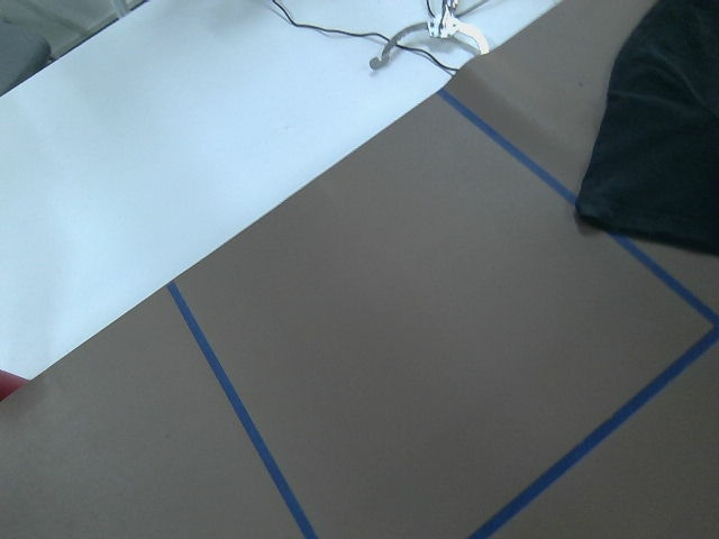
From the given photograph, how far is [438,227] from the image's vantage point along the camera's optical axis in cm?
56.6

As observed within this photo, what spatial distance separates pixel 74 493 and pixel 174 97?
0.648 m

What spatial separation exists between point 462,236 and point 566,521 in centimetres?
28.1

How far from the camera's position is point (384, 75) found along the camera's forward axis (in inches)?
32.42

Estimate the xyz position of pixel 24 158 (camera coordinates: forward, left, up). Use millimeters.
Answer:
(901, 582, 197)

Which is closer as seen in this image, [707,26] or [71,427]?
[71,427]

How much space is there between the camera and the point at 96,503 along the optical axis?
0.505 metres

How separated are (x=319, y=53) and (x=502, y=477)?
0.718 meters

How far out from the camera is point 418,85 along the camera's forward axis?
2.627ft

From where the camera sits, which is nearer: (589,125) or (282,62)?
(589,125)

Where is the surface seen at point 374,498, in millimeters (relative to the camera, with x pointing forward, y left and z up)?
(458, -13, -198)

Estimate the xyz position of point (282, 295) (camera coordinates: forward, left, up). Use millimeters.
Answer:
(566, 84, -25)

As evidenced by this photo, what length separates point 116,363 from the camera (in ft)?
1.869

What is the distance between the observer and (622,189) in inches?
21.09

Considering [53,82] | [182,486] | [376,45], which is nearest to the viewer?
[182,486]

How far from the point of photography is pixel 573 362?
47.6 centimetres

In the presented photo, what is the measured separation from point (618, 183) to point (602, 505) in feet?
1.028

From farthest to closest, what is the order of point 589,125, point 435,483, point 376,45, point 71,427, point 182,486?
point 376,45 > point 589,125 > point 71,427 > point 182,486 > point 435,483

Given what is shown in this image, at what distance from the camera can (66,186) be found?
85.1cm

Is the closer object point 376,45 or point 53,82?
point 376,45

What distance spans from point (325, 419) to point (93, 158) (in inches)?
25.32

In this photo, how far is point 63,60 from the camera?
1.006 meters

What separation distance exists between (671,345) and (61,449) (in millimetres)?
602
